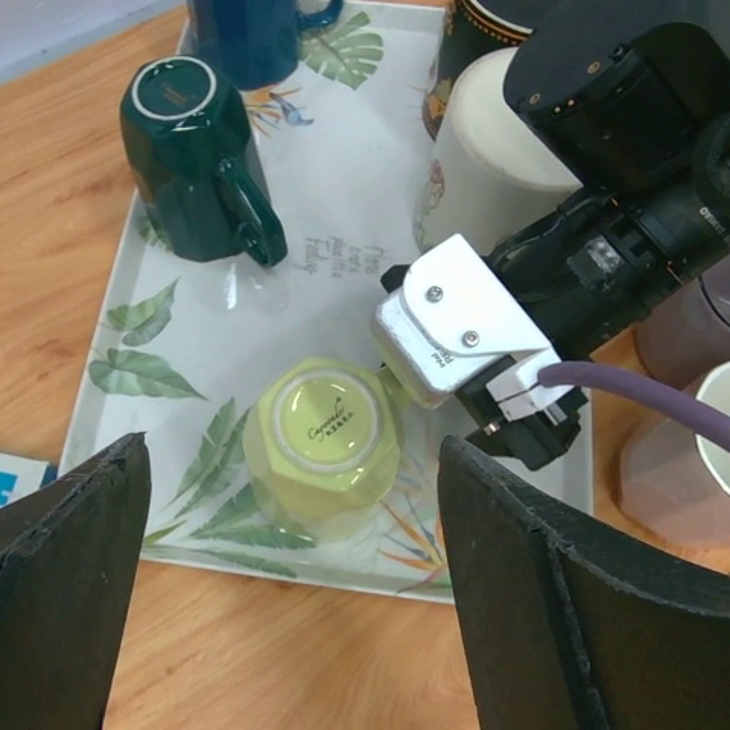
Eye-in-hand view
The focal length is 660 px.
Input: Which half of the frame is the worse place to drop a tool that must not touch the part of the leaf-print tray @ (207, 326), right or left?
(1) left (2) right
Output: (1) left
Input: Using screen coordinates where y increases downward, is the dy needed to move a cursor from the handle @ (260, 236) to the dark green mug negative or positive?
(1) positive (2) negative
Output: (2) negative
